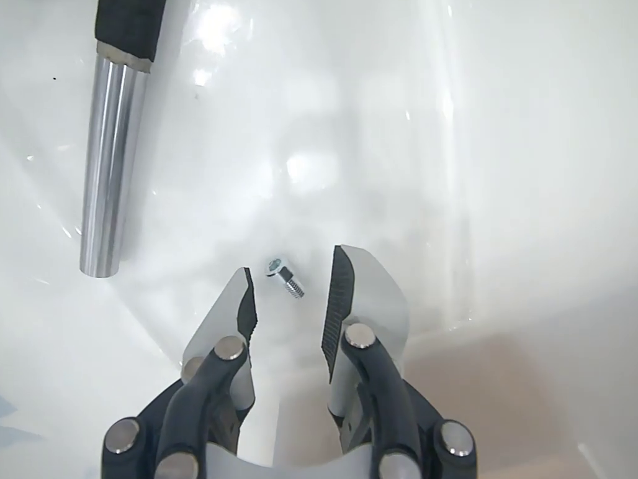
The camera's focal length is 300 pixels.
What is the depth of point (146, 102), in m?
0.115
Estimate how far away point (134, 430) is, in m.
0.066
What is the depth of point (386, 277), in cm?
10.3
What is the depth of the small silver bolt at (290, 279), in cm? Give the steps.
Actual size ≈ 2.2 cm
Opposite edges: (269, 262), (303, 290)
Size in pixels = √((303 − 269)² + (290 − 262)²) = 44 px
Distance from the camera = focal length × actual size / size in pixels = 300 × 2.2 / 44 = 15.0 cm
